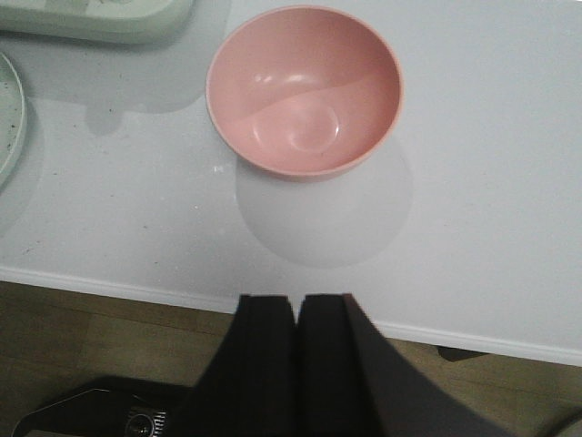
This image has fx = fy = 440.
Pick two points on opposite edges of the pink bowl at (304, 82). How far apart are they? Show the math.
Real span: about 13.5 cm
Opposite edges: (206, 92), (401, 92)
Apparent span = 401 - 206 = 195 px
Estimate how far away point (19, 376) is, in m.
1.016
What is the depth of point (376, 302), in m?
0.313
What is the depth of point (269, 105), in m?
0.360
